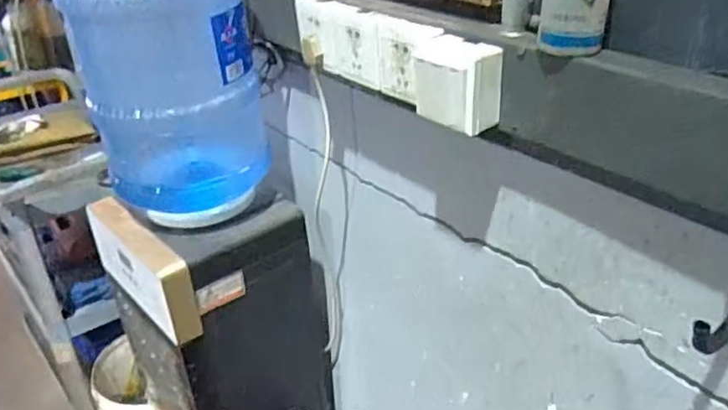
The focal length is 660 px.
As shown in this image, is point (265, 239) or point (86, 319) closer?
point (265, 239)

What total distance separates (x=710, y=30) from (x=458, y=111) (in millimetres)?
238

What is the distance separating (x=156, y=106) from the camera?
950 millimetres

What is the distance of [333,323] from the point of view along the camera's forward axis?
1309 mm

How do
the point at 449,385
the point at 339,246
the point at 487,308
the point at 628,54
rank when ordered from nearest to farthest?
the point at 628,54 → the point at 487,308 → the point at 449,385 → the point at 339,246

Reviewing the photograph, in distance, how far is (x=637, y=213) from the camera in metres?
0.660

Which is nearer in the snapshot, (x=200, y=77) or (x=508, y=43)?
(x=508, y=43)

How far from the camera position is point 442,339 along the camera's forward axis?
3.401 ft

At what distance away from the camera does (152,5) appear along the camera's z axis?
0.869 meters

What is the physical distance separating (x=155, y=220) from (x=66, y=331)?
0.771 metres

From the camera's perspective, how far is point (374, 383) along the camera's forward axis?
126.9cm

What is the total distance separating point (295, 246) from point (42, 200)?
798 mm

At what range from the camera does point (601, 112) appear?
2.074 ft

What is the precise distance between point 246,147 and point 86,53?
27.2 cm

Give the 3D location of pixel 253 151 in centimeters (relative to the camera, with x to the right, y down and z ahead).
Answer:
(-18.1, -8.8, 107.6)

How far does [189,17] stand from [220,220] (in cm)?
36.4

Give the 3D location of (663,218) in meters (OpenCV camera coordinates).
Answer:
(0.290, 0.013, 0.640)

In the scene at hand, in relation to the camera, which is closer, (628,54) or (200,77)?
(628,54)

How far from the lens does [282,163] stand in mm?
1255

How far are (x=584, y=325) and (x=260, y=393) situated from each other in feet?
2.005

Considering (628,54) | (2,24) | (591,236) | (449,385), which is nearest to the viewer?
(628,54)

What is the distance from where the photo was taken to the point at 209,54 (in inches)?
36.81

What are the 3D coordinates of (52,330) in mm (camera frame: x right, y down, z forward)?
(-814, 328, 1688)
